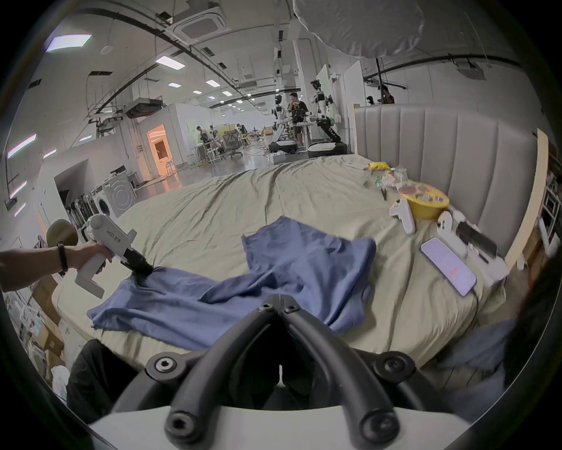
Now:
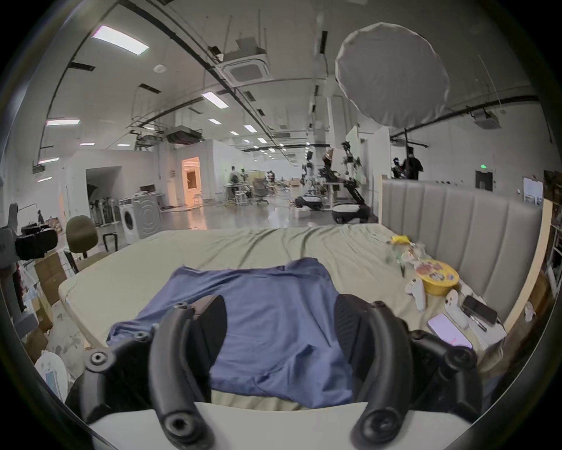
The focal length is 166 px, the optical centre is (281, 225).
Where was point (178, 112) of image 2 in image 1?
[134, 85]
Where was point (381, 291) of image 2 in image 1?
[361, 216]
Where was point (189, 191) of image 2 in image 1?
[160, 162]
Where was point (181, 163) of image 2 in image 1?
[146, 135]
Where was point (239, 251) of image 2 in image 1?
[206, 198]
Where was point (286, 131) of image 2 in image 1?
[252, 80]
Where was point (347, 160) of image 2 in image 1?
[318, 98]
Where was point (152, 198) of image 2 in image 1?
[123, 177]
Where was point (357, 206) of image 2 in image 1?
[333, 144]
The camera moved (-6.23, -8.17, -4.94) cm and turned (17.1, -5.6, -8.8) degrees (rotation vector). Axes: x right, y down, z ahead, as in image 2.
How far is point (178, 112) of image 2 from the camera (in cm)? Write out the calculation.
In image 1: (134, 85)
Lens distortion: too large to triangulate
Estimated depth ≈ 543.2 cm
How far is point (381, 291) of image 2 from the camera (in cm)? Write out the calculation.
In image 1: (361, 216)
Lens distortion: too large to triangulate
Estimated depth ≈ 46.2 cm
